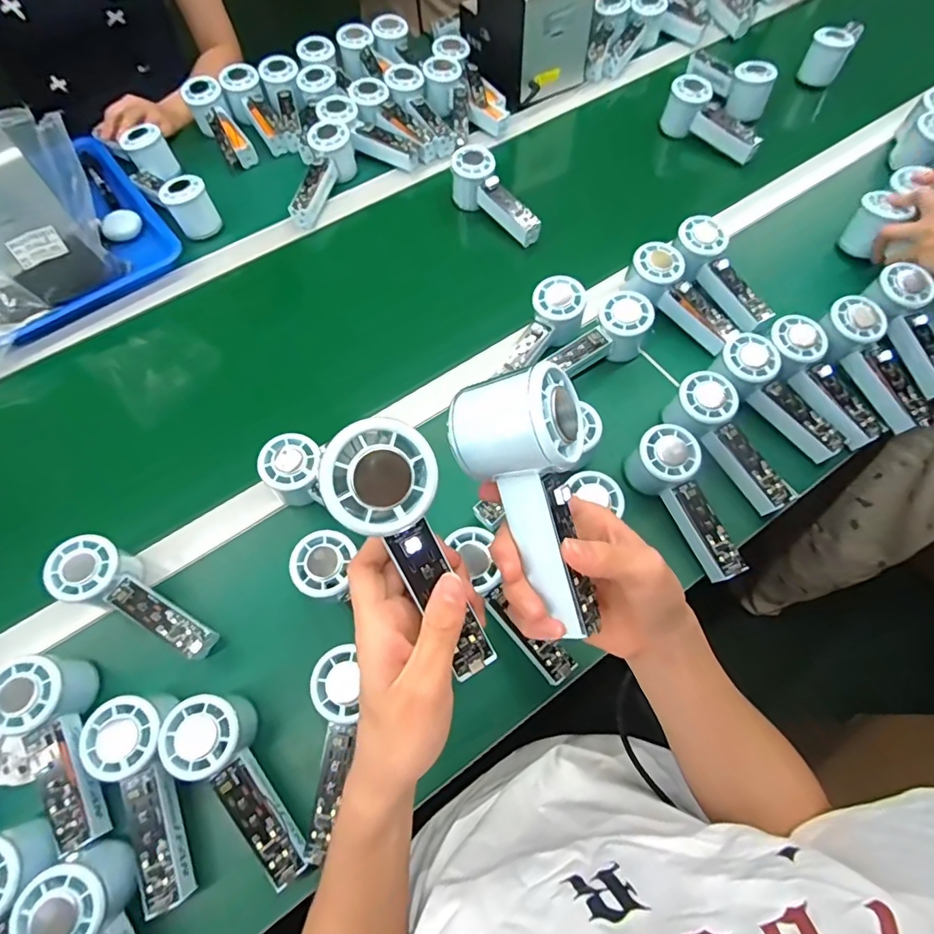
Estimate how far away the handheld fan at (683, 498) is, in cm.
50.4
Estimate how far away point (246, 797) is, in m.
0.383
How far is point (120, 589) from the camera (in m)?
0.446
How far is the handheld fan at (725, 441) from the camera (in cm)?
53.0
